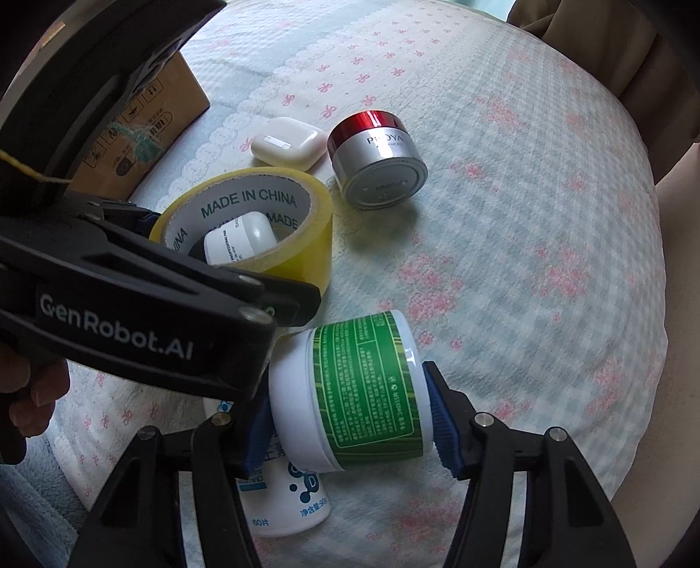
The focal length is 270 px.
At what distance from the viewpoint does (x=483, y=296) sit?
14.8 cm

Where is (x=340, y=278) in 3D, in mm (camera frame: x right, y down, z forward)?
(-6, -12, 159)

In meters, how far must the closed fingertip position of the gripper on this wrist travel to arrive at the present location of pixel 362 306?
0.04

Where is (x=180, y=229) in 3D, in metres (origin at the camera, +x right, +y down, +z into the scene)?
(-0.094, -0.039, 0.123)

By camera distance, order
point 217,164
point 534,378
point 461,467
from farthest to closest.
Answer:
point 217,164 > point 534,378 > point 461,467

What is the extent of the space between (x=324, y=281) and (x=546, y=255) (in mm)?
151

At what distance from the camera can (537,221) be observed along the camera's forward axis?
154 mm

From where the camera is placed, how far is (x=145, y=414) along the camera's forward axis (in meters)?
0.14

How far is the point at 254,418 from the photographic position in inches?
2.96

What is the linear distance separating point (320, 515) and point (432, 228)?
0.574 ft

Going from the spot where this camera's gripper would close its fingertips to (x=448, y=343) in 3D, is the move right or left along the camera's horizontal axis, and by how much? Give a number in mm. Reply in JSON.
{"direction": "right", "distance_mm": 54}

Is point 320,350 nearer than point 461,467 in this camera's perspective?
No

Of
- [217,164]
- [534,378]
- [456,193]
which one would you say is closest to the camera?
[534,378]

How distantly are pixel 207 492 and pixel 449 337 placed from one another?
13.8 centimetres

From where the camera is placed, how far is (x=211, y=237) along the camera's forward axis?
123 millimetres

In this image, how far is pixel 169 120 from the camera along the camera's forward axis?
178mm

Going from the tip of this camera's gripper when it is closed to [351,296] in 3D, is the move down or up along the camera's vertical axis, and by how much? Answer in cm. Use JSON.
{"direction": "up", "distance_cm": 3.9}

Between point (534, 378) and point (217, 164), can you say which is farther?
point (217, 164)

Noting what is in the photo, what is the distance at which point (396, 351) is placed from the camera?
0.277 ft

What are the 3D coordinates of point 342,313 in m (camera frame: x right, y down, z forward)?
(-0.005, 0.008, 0.154)

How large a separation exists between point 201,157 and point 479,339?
0.27 m

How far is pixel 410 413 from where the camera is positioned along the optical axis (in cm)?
7.5

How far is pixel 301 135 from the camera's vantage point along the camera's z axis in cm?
16.4

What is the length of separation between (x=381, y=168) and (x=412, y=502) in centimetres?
19.0

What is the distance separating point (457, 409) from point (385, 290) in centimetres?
8.9

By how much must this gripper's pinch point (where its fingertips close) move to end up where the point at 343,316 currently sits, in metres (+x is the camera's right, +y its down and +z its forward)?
(-0.005, -0.027, 0.025)

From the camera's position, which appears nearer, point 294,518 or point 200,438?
point 200,438
